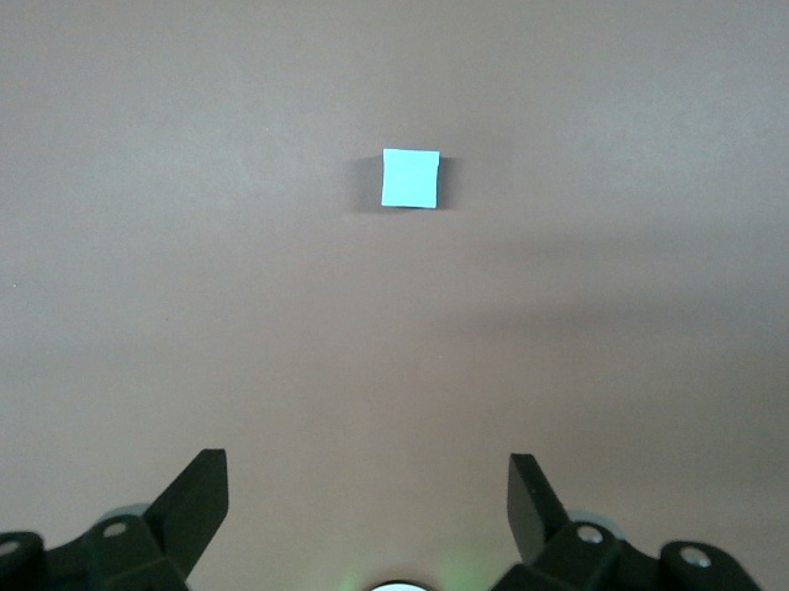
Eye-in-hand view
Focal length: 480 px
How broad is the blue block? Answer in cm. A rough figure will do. ~6 centimetres
